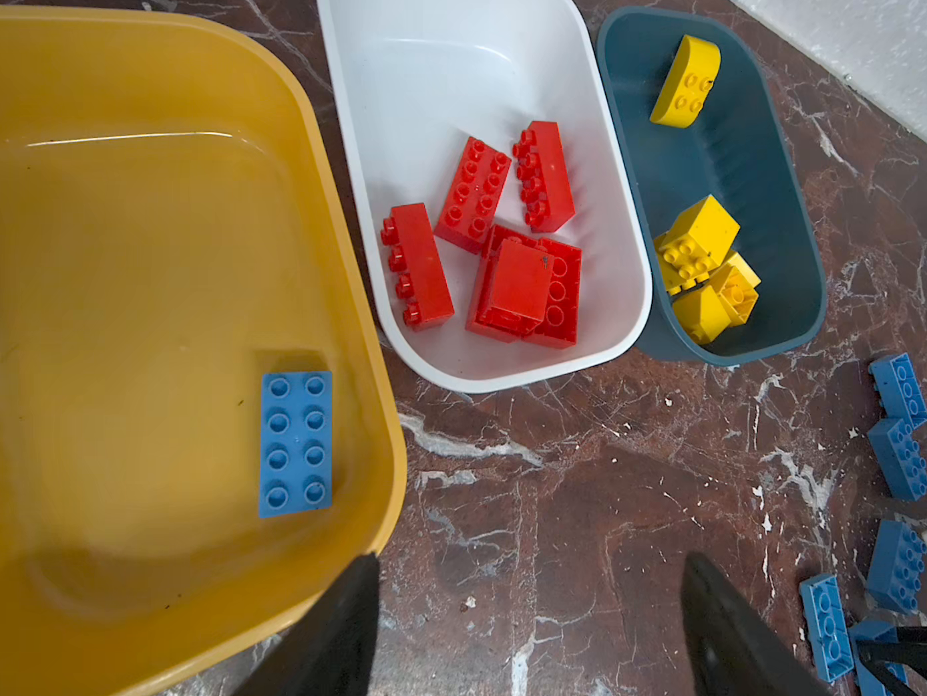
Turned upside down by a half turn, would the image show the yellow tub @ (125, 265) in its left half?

no

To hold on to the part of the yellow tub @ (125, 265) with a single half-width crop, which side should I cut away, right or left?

right

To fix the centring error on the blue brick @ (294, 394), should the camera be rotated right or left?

left

